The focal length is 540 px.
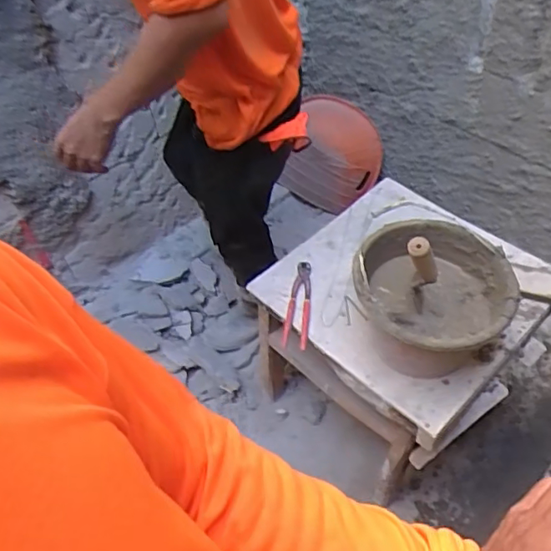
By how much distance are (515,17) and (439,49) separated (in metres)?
0.213

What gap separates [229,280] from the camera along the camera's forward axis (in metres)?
1.826

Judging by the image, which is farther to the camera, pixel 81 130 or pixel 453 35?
pixel 453 35

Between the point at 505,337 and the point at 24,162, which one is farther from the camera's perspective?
the point at 24,162

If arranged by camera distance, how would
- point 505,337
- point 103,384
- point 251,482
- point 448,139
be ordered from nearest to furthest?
point 103,384, point 251,482, point 505,337, point 448,139

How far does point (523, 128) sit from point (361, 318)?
0.757 meters

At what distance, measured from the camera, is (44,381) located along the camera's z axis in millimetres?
260

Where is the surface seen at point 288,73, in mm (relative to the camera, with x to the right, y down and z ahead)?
(24, -369, 985)

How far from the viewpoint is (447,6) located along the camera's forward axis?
54.43 inches

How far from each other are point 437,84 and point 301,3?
20.45 inches

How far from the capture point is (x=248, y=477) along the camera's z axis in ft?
1.403

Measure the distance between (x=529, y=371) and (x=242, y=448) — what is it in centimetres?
142.0

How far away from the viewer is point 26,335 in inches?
10.03

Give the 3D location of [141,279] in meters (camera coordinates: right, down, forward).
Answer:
(-0.440, 0.012, 1.766)

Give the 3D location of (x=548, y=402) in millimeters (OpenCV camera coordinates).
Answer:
(787, 367, 1548)

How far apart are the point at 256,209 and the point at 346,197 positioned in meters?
0.842

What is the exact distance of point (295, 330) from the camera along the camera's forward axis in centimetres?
112.2

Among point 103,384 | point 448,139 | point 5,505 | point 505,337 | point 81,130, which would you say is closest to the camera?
point 5,505

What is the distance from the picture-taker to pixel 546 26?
4.207 feet

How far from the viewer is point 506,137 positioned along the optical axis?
1504 millimetres

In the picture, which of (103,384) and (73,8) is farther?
(73,8)

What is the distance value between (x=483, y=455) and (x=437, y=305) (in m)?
0.694

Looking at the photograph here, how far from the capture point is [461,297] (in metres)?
0.984
